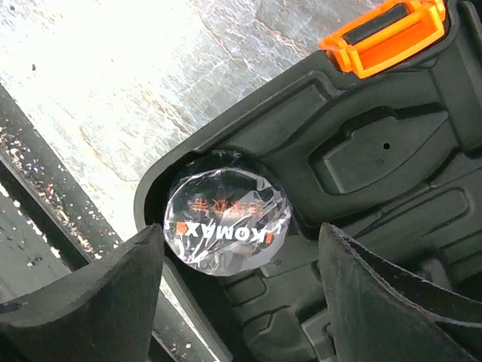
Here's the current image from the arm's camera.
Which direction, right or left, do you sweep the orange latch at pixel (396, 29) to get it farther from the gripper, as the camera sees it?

right

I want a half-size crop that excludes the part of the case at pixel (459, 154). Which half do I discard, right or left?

right

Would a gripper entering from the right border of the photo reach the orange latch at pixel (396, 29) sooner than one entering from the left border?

yes

